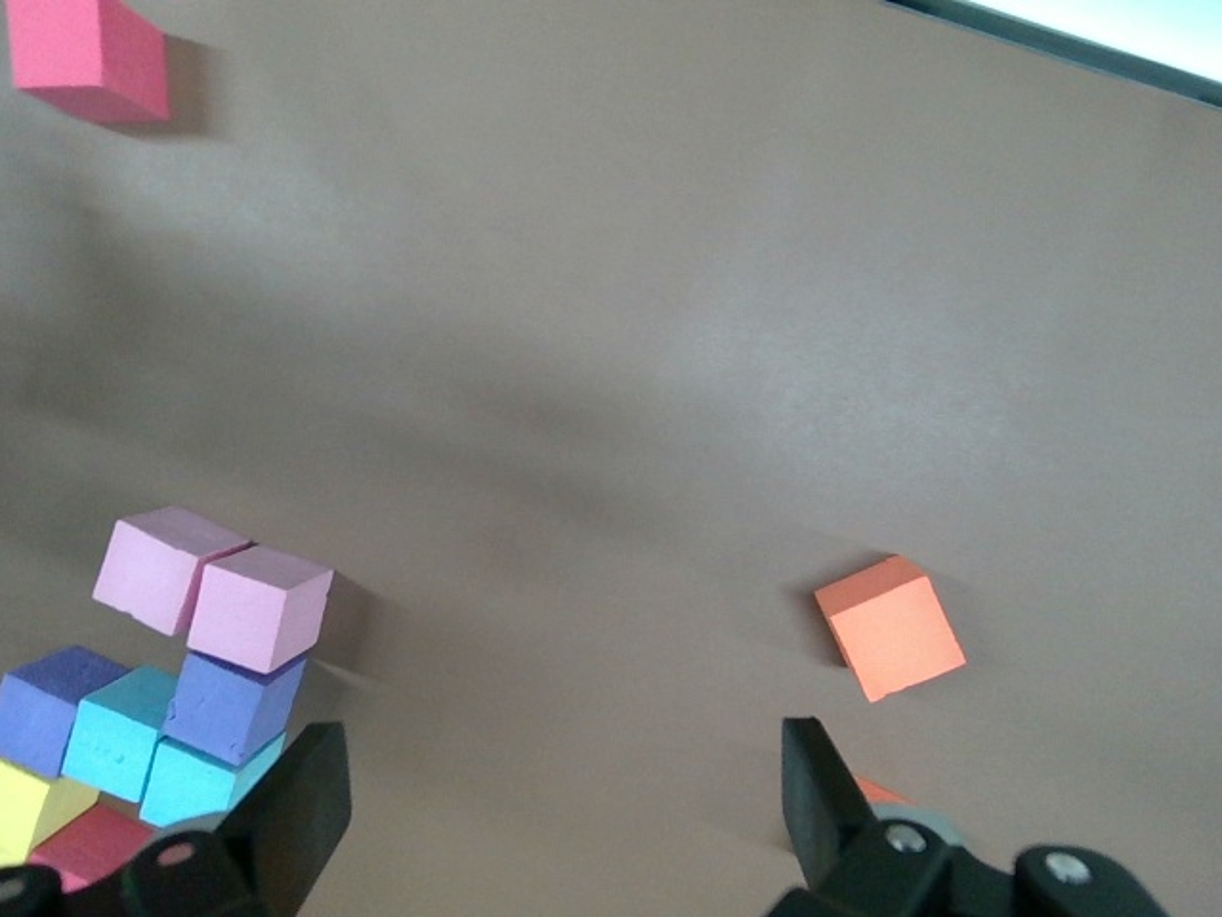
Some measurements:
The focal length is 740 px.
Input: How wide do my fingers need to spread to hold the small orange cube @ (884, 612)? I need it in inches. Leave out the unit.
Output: 2.5
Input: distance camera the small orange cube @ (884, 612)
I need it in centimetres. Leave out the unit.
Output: 43.9
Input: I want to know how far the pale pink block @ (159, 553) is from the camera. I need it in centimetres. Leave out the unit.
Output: 48.2
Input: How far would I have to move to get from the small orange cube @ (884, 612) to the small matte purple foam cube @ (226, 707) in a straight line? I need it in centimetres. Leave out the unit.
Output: 43.2
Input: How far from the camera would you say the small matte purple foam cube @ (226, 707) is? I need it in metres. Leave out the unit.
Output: 0.492
